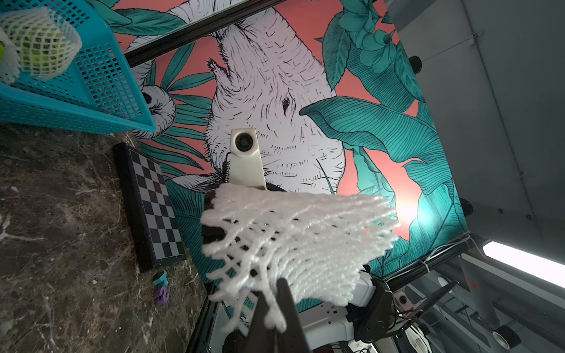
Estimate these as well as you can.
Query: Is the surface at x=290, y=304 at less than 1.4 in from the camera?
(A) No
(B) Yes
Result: (A) No
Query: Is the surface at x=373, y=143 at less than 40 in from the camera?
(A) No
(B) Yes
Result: (B) Yes
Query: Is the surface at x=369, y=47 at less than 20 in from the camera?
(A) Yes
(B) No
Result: (B) No
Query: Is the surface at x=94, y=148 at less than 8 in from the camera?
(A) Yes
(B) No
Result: (B) No
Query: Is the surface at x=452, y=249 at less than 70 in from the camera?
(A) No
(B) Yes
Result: (B) Yes
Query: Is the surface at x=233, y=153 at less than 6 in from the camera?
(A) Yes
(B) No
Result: (B) No
